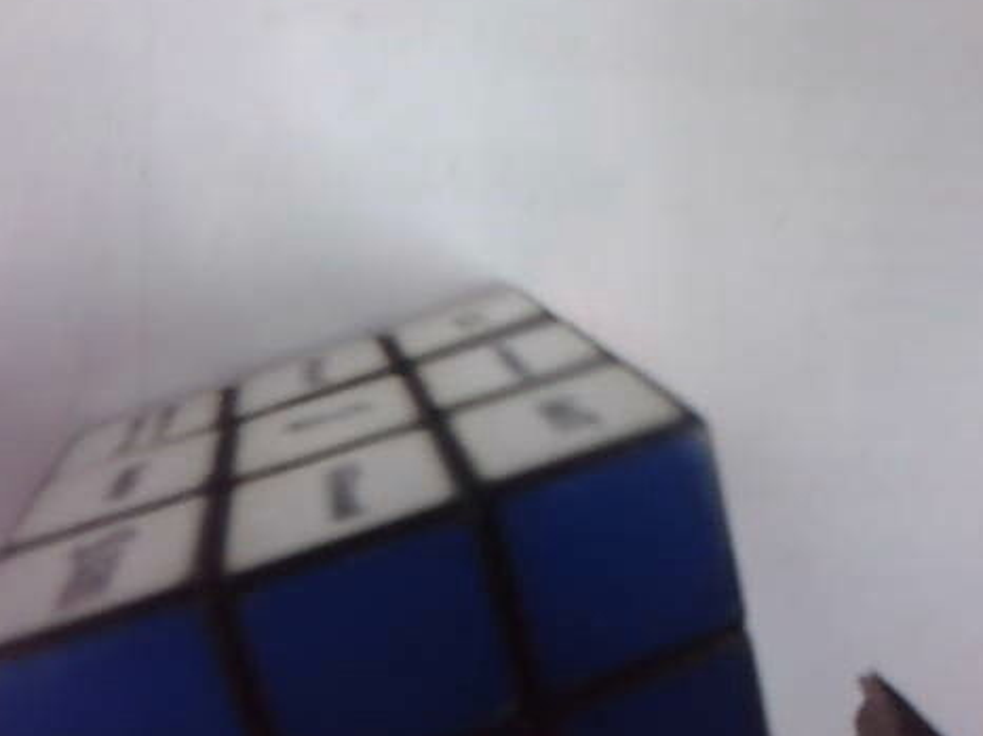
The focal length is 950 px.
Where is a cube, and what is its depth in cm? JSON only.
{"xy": [410, 568], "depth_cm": 6.9}
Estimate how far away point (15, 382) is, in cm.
11.0
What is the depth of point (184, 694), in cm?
6.7
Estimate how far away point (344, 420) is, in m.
0.093
